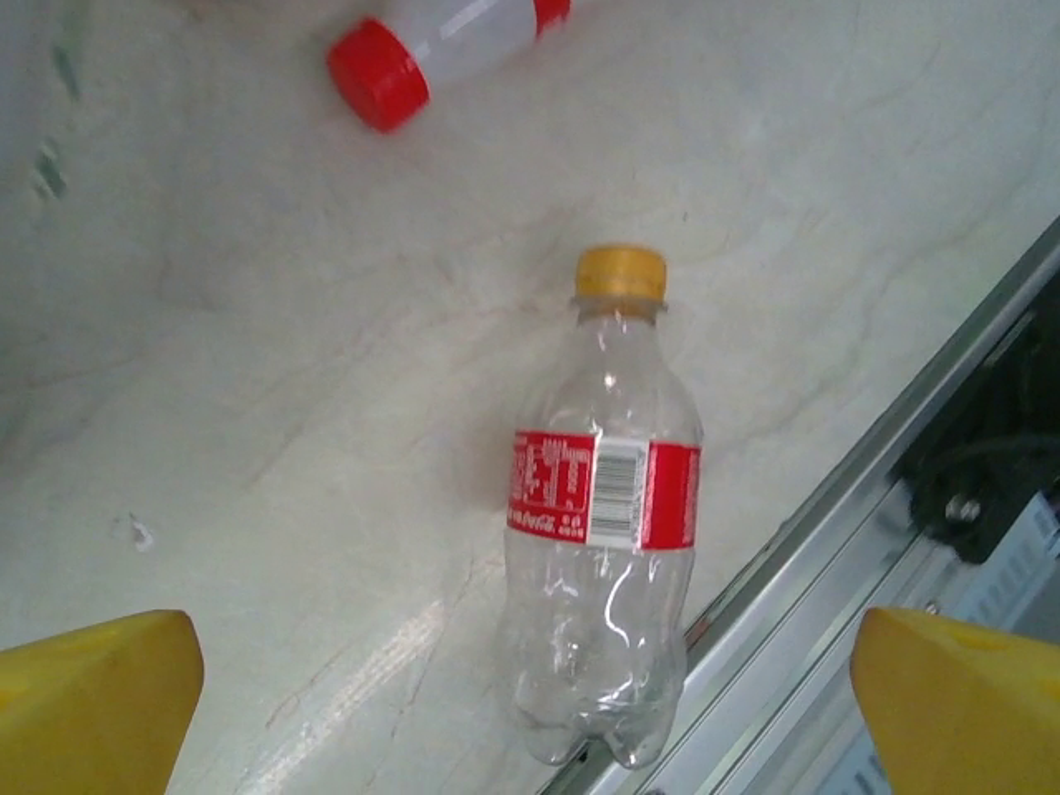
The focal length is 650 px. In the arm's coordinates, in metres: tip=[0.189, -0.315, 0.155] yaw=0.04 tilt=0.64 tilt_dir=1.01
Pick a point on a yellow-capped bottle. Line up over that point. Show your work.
Yellow-capped bottle: at (603, 515)
Spot straight below the gripper: (367, 528)
Gap right in the image ≈ 0.056 m
Gap up in the image ≈ 0.008 m
Image right, in the arm's axes = (cos(yaw), sin(yaw)) = (cos(0.04), sin(0.04)) = (0.999, 0.040)
Image up, in the arm's axes = (-sin(yaw), cos(yaw)) = (-0.040, 0.999)
Move = gap right * image right + gap up * image up = 0.056 * (0.999, 0.040) + 0.008 * (-0.040, 0.999) = (0.056, 0.010) m
Goal = tip + move = (0.189, -0.315) + (0.056, 0.010) = (0.245, -0.305) m
Length of the move = sqrt(0.056^2 + 0.010^2) = 0.057 m
Lined up before the move (within 0.02 m)? 0.057 >= 0.02, so no
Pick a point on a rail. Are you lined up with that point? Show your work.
Rail: at (828, 549)
Spot straight below the gripper: (367, 528)
Gap right in the image ≈ 0.203 m
Gap up in the image ≈ -0.021 m
Image right, in the arm's axes = (cos(yaw), sin(yaw)) = (cos(0.04), sin(0.04)) = (0.999, 0.040)
Image up, in the arm's axes = (-sin(yaw), cos(yaw)) = (-0.040, 0.999)
Move = gap right * image right + gap up * image up = 0.203 * (0.999, 0.040) + (-0.021) * (-0.040, 0.999) = (0.204, -0.013) m
Goal = tip + move = (0.189, -0.315) + (0.204, -0.013) = (0.393, -0.328) m
Length of the move = sqrt(0.204^2 + (-0.013)^2) = 0.204 m
Lined up (within 0.02 m)? 0.204 >= 0.02, so no
